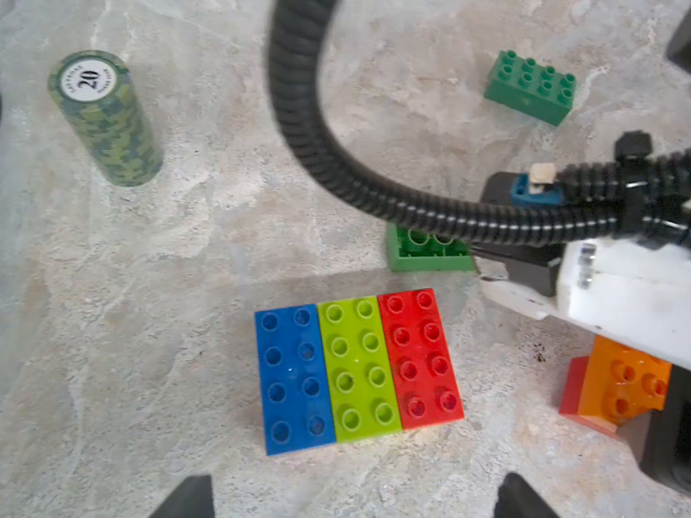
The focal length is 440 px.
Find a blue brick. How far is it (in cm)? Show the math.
Location: (290, 371)
Edges: (261, 383), (325, 374)
Size in the image = √((325 − 261)² + (383 − 374)²) = 65 px
True size ≈ 3.0 cm
Depth = focal length × true size / size in the image = 440 × 3.0 / 65 = 20.3 cm
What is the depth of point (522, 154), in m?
0.324
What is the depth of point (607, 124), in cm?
34.7
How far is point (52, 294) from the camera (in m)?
0.241
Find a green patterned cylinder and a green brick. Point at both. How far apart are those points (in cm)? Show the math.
Green patterned cylinder: at (92, 84), depth ≈ 22.2 cm
Green brick: at (355, 351), depth ≈ 21.1 cm
Difference in the image plane ≈ 18.3 cm
Depth difference = 22.2 − 21.1 = 1.1 cm
Distance = √(difference in the image plane² + depth difference²) = √(18.3² + 1.1²) = 18.3 cm
